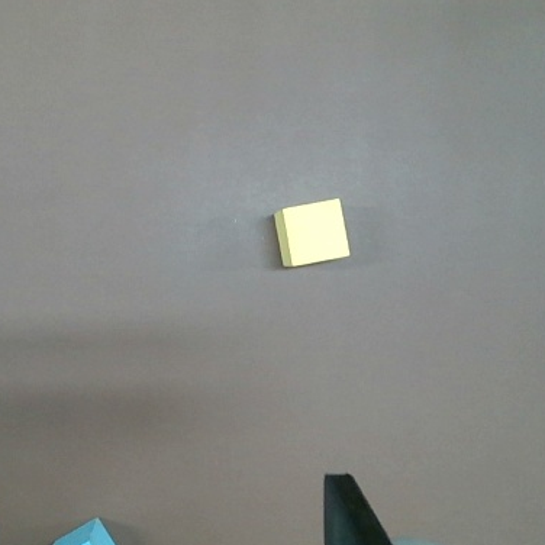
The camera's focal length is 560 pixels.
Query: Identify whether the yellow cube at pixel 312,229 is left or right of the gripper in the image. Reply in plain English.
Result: Right for the yellow cube at pixel 312,229.
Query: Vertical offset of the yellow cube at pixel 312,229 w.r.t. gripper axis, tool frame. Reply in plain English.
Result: Looks like 6.3 cm up.
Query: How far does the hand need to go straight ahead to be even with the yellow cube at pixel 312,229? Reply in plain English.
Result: Looks like 40.1 cm.
